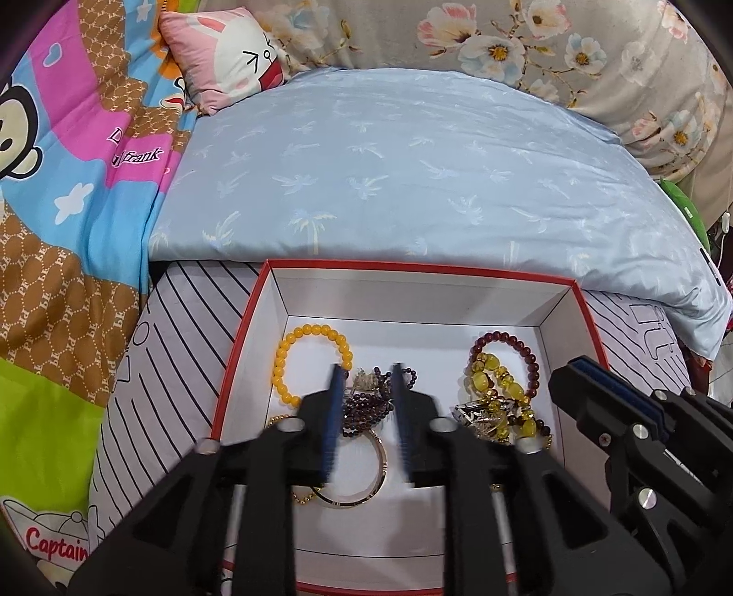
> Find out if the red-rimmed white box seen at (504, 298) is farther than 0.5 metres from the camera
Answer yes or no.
no
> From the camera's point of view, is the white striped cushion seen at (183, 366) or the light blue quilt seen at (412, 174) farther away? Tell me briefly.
I'd go with the light blue quilt.
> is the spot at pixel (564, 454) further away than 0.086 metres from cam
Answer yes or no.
yes
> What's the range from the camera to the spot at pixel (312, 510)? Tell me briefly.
That's 0.137 metres.
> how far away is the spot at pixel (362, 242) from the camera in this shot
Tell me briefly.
0.226 metres from the camera.
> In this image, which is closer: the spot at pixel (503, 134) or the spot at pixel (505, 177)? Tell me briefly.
The spot at pixel (505, 177) is closer.
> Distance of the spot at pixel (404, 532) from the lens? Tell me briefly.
Roughly 0.129 metres from the viewpoint.
